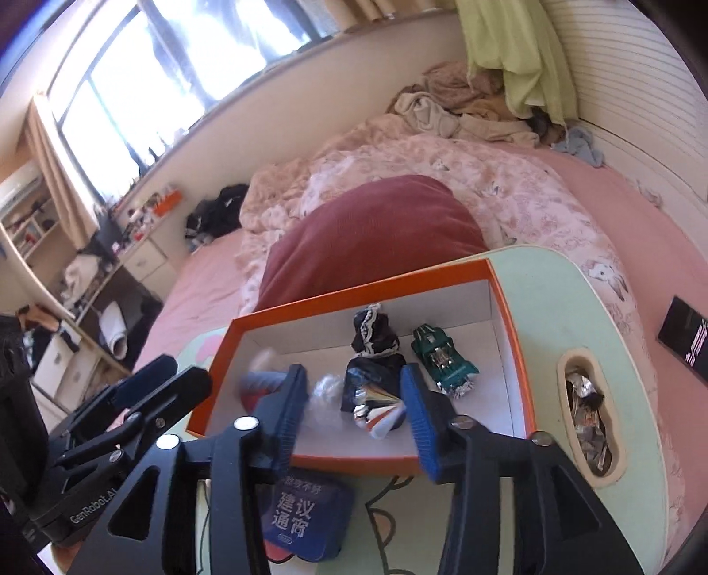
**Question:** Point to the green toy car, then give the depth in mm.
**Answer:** column 445, row 363, 169mm

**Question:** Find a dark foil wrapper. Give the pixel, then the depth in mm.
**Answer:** column 375, row 366, 160mm

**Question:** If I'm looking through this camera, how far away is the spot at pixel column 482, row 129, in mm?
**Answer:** 676

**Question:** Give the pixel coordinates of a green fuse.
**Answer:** Green fuse not found

